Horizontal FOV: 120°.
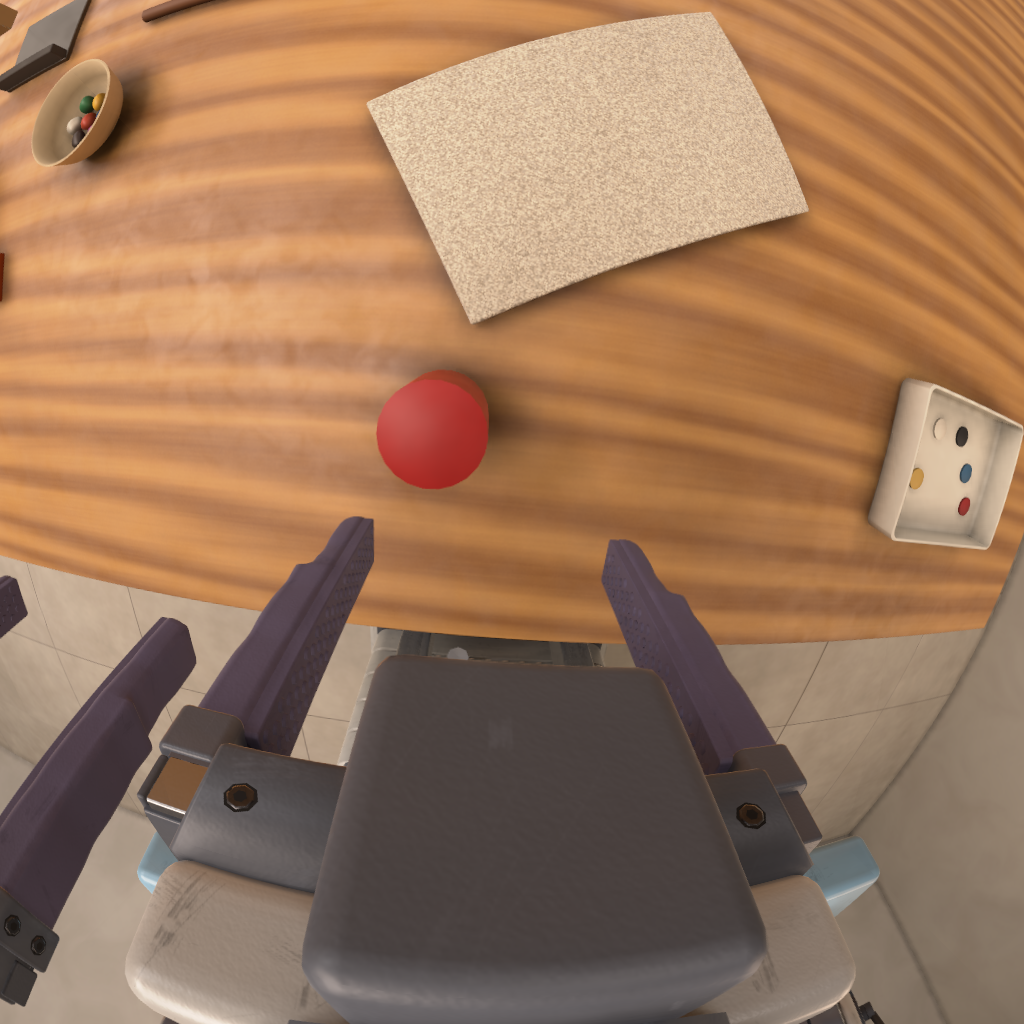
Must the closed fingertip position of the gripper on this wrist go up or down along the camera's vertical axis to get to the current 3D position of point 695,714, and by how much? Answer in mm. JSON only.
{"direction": "down", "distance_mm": 28}

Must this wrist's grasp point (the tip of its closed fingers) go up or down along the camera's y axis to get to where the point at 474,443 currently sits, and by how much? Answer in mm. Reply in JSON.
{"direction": "up", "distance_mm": 55}

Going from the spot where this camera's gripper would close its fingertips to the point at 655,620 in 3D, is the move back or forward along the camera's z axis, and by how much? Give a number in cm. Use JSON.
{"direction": "back", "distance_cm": 4.8}

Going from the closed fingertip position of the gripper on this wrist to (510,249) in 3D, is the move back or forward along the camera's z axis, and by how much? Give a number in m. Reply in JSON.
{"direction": "forward", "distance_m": 0.142}

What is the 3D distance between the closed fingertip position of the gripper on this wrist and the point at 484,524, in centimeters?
23.7

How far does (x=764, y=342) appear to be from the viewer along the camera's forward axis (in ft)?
1.17

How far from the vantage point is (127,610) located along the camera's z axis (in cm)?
128.0

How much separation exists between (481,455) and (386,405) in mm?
66

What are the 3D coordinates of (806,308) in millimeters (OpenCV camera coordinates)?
(255, -176, 344)

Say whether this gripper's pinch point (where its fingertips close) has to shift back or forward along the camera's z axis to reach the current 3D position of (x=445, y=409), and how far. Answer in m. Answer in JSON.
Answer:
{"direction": "forward", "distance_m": 0.117}

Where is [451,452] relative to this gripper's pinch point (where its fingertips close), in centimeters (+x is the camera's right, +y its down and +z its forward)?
(-2.9, -5.0, 12.6)

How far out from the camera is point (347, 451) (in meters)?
0.38

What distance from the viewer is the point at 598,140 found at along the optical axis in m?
0.28

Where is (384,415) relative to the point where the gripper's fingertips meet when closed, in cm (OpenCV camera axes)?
(-7.1, -7.2, 12.0)

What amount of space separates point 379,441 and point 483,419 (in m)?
0.07

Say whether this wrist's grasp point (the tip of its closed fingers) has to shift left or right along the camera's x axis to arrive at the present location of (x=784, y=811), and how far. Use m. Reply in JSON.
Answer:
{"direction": "right", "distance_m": 0.046}

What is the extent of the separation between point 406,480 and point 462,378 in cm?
8.3

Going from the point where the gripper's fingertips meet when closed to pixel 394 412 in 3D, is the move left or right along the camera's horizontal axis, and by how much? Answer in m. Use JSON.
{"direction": "left", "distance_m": 0.064}

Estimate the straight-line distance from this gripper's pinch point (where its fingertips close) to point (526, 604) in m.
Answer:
0.28

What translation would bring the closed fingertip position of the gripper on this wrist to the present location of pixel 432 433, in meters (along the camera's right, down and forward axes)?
(-0.041, -0.061, 0.121)
